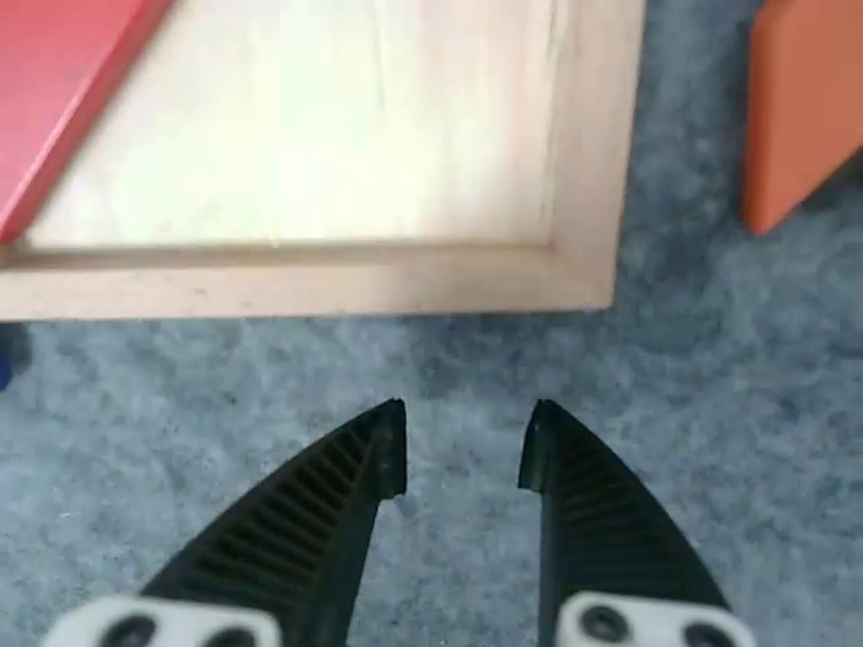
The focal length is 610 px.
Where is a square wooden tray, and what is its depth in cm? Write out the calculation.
Pixel: (294, 155)
Edge pixels: (74, 159), (627, 159)
Span in the image = 627 - 74 = 553 px
True span: about 10.3 cm
Depth = focal length * true span / span in the image = 610 * 10.3 / 553 = 11.4 cm
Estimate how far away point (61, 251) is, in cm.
12.4
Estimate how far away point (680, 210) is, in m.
0.120
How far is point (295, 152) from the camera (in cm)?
11.6
